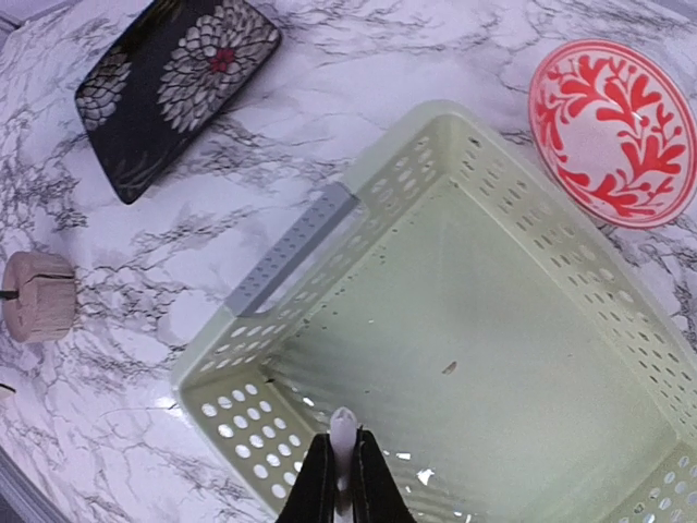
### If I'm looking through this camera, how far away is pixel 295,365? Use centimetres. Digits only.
25.0

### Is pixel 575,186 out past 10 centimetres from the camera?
yep

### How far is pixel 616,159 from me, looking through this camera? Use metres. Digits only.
0.192

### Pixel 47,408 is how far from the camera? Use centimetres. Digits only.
32.8

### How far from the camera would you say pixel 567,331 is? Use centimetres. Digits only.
20.5

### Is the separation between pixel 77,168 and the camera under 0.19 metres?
nope

